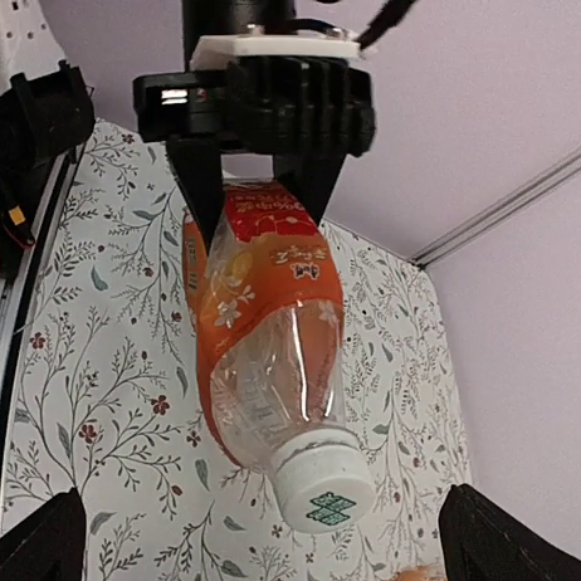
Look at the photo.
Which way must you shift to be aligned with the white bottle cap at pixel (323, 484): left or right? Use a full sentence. Measured against the claw, the white bottle cap at pixel (323, 484) lies right.
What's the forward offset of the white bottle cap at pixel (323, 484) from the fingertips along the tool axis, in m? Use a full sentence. The gripper's remaining advance to be level with the white bottle cap at pixel (323, 484) is 0.014 m.
